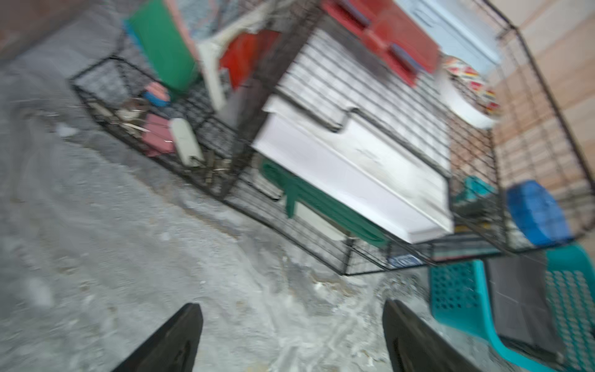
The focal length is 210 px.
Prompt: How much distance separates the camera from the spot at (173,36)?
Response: 27.9 cm

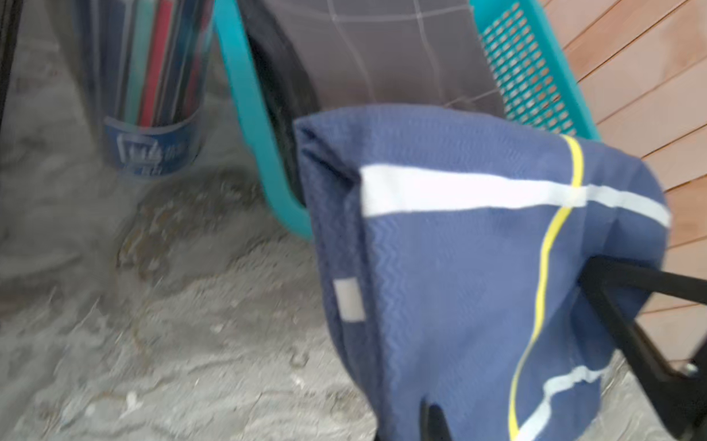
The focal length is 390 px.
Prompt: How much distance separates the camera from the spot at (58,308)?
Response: 27.0 cm

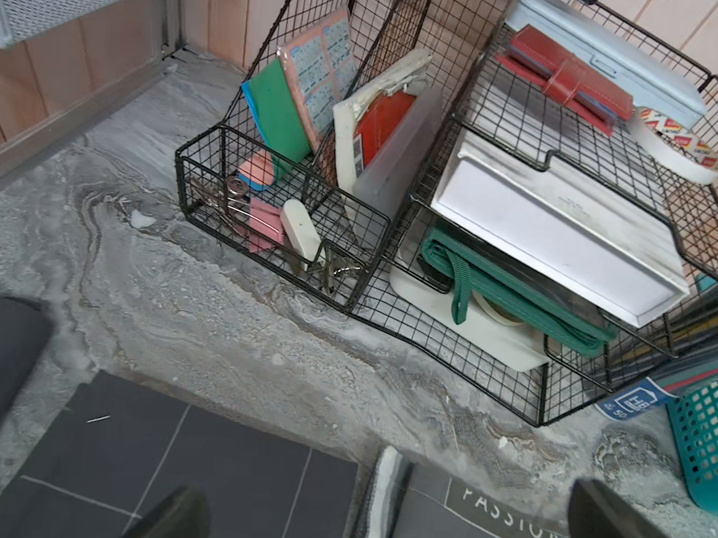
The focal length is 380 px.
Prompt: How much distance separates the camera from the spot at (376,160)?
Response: 37.6 cm

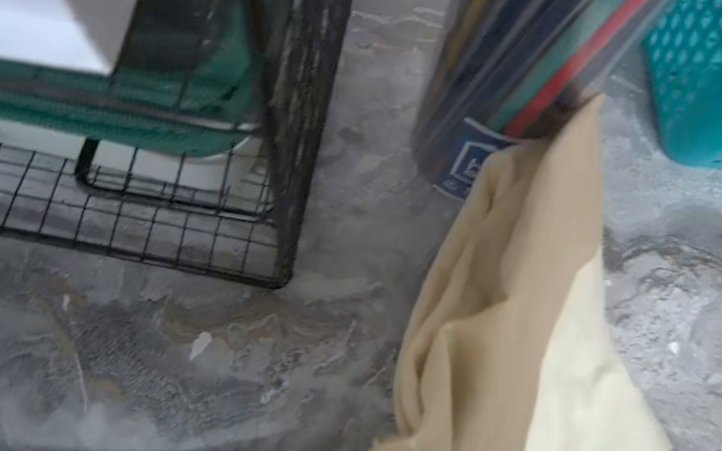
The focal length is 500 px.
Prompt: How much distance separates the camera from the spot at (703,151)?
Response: 24.5 cm

